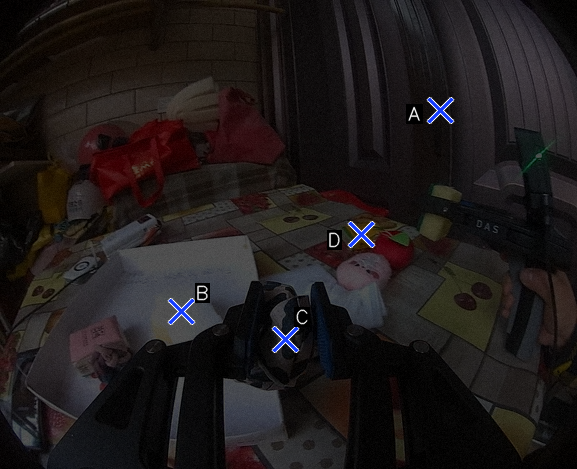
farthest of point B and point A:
Point A
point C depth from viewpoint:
0.09 m
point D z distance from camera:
0.37 m
